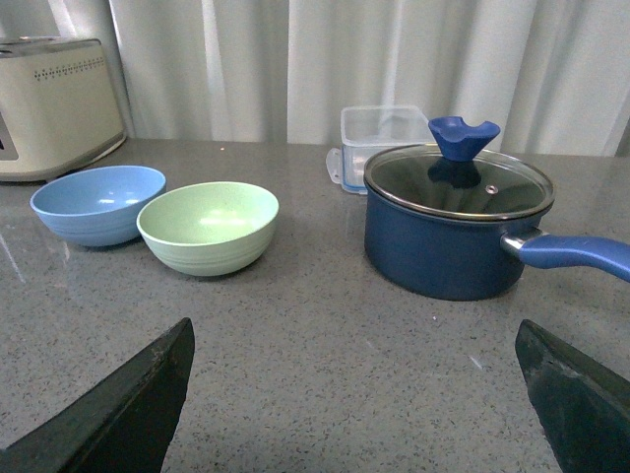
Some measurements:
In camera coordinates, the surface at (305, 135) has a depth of 75.8 centimetres.
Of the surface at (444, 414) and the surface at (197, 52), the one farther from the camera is the surface at (197, 52).
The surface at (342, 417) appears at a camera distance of 25.7 centimetres.
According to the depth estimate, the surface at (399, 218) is 33.7 centimetres from the camera.
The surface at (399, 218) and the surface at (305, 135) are 46.9 centimetres apart.
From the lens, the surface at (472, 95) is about 68.3 centimetres away.
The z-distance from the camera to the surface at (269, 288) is 37.5 centimetres.
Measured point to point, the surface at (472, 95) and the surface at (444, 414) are 59.4 centimetres apart.
